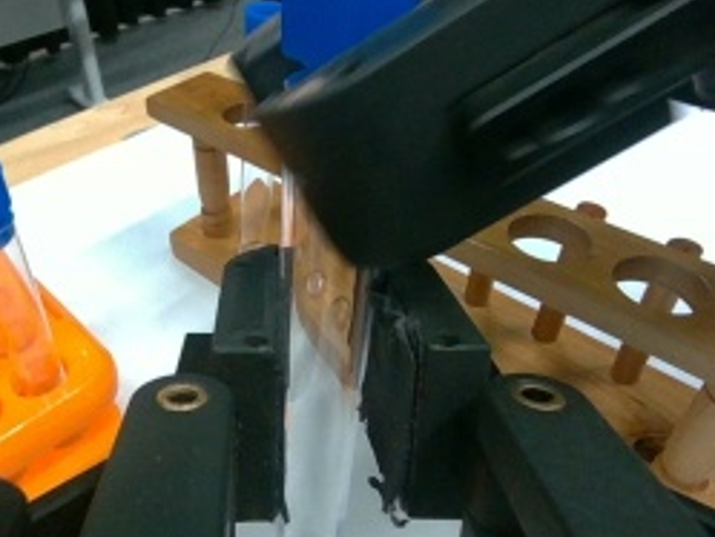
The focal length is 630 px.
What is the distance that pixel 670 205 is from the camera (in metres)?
0.35

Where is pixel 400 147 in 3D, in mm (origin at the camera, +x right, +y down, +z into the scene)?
(4, -13, 67)

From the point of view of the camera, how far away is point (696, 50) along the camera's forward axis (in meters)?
0.07

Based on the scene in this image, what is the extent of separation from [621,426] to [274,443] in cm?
17.7

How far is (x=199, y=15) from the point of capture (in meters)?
2.35

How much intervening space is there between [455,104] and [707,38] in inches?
1.02

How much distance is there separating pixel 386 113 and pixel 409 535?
0.17 meters

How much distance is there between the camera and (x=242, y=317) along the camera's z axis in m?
0.08

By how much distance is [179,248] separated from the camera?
0.29m

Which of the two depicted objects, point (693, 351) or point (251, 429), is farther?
point (693, 351)

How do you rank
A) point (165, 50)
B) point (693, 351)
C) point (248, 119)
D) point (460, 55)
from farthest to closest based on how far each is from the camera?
1. point (165, 50)
2. point (248, 119)
3. point (693, 351)
4. point (460, 55)

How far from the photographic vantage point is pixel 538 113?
0.224 feet

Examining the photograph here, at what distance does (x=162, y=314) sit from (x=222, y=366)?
0.21m

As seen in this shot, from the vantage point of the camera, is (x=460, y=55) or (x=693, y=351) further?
(x=693, y=351)

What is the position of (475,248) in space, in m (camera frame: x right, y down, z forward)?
(0.032, -0.006, 0.184)

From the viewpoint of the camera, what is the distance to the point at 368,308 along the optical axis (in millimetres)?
81

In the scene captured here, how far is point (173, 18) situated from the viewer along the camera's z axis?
7.593ft

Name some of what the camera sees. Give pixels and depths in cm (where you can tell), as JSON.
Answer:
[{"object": "capped test tube", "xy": [317, 409], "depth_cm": 8.5}, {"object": "wooden rack", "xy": [661, 308]}]
